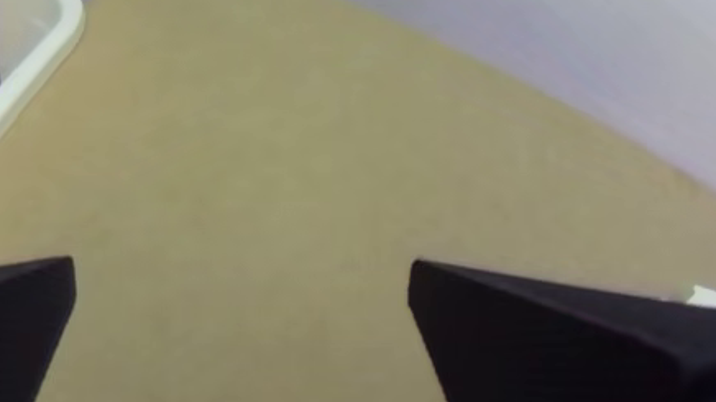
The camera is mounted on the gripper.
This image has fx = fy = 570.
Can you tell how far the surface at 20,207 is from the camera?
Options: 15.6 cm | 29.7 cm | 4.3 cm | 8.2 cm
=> 29.7 cm
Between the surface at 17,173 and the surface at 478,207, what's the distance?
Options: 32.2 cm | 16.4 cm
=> 32.2 cm
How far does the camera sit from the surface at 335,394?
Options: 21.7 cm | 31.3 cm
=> 31.3 cm
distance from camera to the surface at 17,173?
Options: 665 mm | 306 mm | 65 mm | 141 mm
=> 306 mm
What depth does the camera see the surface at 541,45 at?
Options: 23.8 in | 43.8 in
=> 23.8 in
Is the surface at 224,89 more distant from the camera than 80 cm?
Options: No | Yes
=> No
